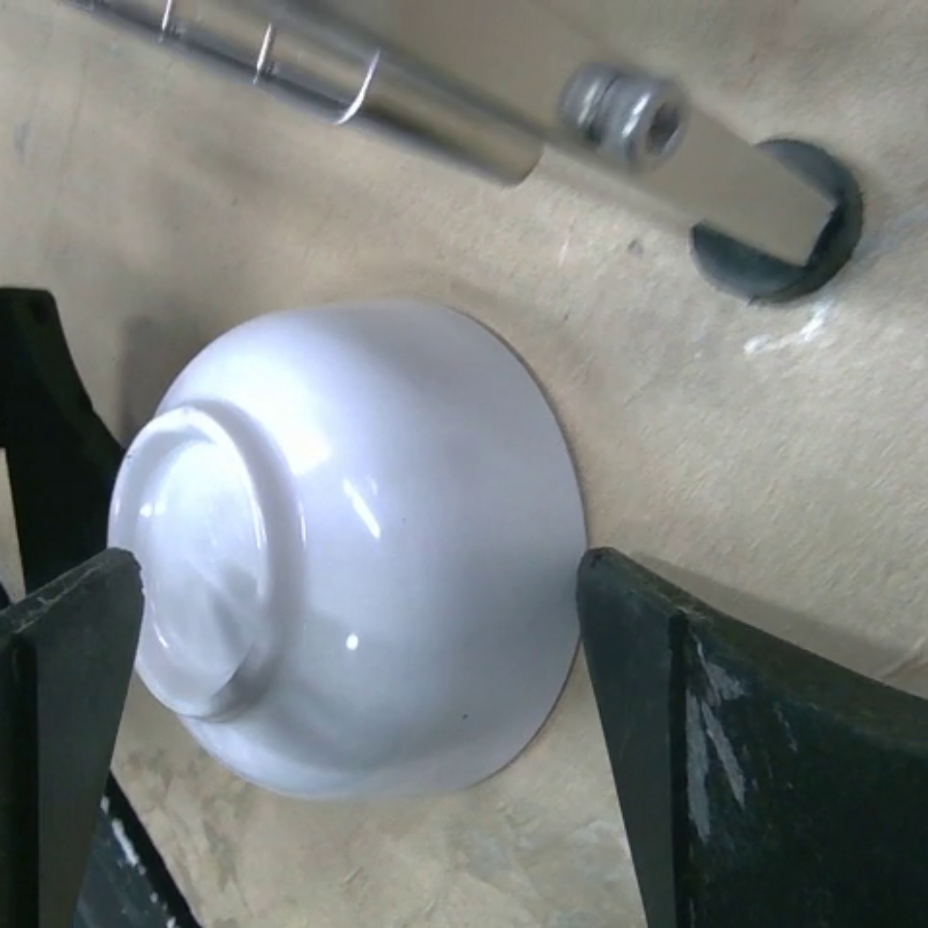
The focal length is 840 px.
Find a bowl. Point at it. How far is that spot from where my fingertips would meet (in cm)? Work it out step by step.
Where the fingertips would meet: at (360, 563), depth ≈ 15.0 cm
Bowl: at (345, 513), depth ≈ 13.5 cm
Forward = object depth − fingertip depth = 13.5 − 15.0 = -1.5 cm
Right of the fingertips ≈ -0.2 cm
Down from the fingertips ≈ -0.9 cm
Total distance = √(forward² + right² + down²) = √((-1.5)² + (-0.2)² + (-0.9)²) = 1.8 cm
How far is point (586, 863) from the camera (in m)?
0.155
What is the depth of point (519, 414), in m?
0.152
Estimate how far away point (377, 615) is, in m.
0.134
